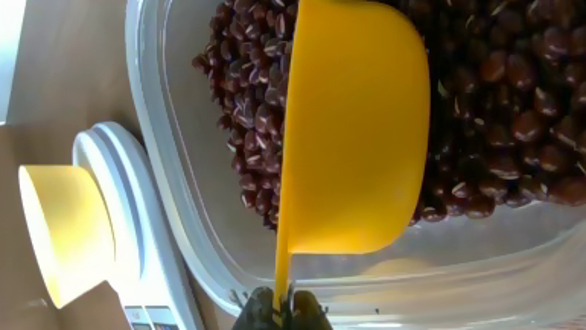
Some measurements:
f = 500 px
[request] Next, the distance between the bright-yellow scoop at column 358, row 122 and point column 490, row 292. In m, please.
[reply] Roughly 0.039 metres.
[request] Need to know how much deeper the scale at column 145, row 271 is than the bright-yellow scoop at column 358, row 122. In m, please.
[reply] Roughly 0.296 metres.
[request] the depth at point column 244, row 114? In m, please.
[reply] Roughly 0.171 metres.
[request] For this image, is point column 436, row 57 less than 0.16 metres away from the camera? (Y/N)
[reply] Y.
